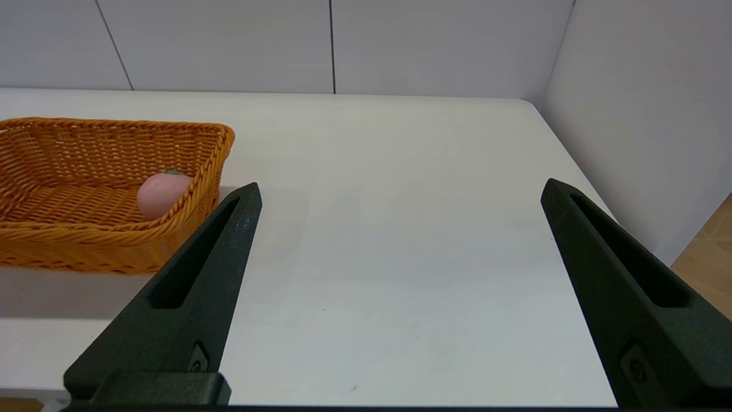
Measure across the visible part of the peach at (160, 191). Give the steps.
True size ≈ 5.5 cm
Edges: (142, 214), (177, 171)
Size in pixels = √((177 - 142)² + (214 - 171)²) = 55 px
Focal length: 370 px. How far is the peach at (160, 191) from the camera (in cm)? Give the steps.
Depth = focal length · true size / size in pixels = 370 · 5.5 / 55 = 37.0 cm
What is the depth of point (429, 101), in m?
0.643
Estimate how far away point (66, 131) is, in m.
0.402
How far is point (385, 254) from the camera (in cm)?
34.9
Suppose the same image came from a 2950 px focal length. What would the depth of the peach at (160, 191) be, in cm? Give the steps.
Depth = focal length · true size / size in pixels = 2950 · 5.5 / 55 = 295.0 cm
